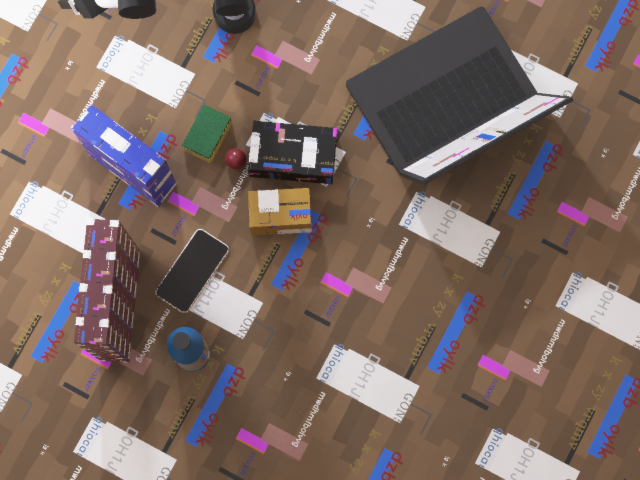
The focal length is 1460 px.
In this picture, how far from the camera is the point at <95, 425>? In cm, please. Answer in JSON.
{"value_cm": 267}
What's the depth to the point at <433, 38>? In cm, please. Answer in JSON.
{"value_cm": 280}
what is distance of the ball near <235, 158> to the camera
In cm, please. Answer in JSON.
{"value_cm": 273}
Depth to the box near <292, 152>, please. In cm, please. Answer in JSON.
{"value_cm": 271}
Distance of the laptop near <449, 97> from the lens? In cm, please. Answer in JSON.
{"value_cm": 277}
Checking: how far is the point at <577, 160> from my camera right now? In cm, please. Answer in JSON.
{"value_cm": 276}
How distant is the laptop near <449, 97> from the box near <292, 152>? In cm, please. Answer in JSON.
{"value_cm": 32}
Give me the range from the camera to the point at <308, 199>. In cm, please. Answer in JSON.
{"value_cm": 267}
